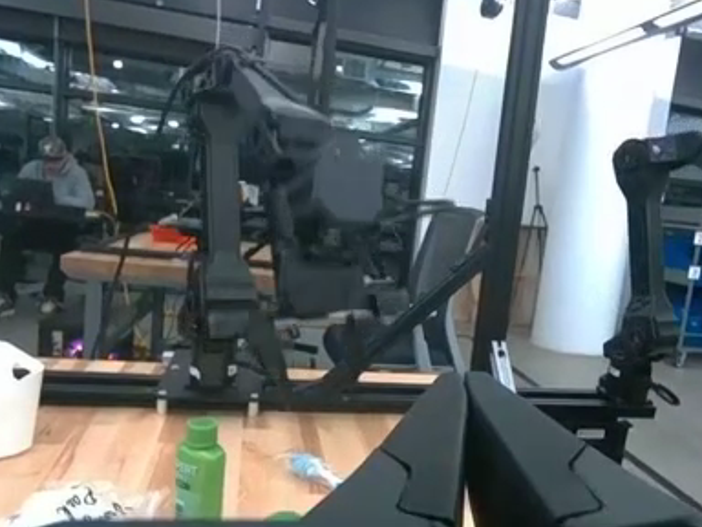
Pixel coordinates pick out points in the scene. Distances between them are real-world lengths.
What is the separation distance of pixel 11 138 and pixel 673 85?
4.76m

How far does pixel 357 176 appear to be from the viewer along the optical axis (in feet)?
1.69

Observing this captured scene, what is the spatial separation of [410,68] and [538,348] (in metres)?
2.34

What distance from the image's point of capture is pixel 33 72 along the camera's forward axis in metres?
3.85

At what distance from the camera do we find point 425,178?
4246 millimetres

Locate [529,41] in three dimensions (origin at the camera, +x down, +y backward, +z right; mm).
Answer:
(-295, -778, 237)

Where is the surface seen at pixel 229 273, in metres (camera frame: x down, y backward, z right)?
(0.013, -0.724, -0.142)

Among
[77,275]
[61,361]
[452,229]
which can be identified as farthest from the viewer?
[452,229]

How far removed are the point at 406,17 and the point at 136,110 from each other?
1.92m

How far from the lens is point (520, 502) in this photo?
67 mm

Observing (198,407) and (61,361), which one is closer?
(198,407)

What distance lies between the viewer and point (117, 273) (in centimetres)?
187.3

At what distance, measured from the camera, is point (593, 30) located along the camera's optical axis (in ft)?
13.32

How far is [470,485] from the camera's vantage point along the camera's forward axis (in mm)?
90

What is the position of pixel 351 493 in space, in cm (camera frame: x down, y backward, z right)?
(2.4, -6.2, 0.0)

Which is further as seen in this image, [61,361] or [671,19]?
[671,19]

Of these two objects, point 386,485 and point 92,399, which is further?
point 92,399

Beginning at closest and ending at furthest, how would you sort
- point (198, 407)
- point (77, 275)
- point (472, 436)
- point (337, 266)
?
point (472, 436) < point (337, 266) < point (198, 407) < point (77, 275)

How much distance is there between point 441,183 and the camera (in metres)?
4.17

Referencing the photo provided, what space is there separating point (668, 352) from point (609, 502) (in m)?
0.87

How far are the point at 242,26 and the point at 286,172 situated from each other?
3.79 meters

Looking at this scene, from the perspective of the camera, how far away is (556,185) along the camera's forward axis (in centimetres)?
442.9

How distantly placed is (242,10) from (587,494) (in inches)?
170.58
